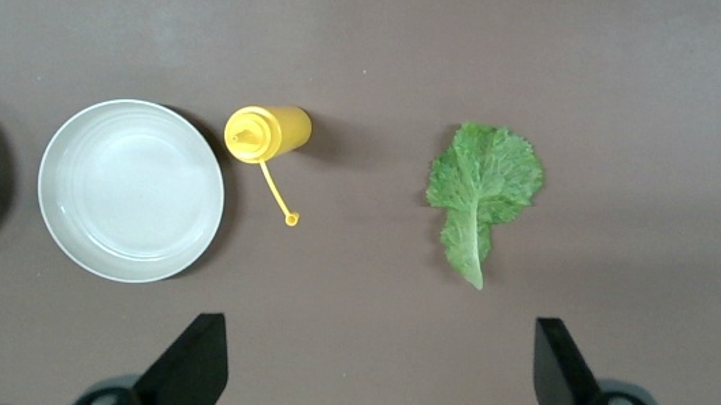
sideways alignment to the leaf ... 0.087 metres right
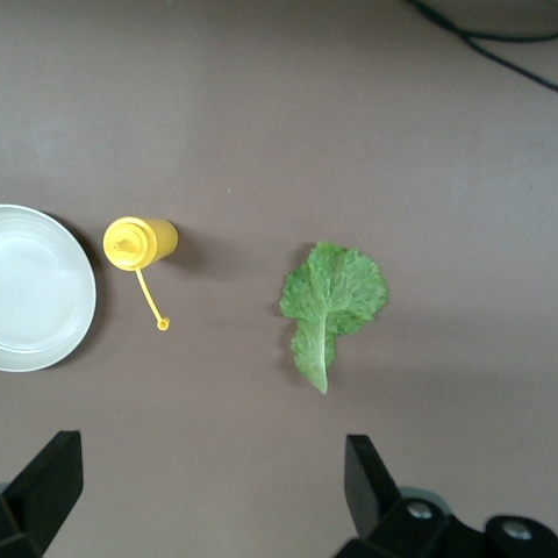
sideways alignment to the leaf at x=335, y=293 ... 0.117 metres right
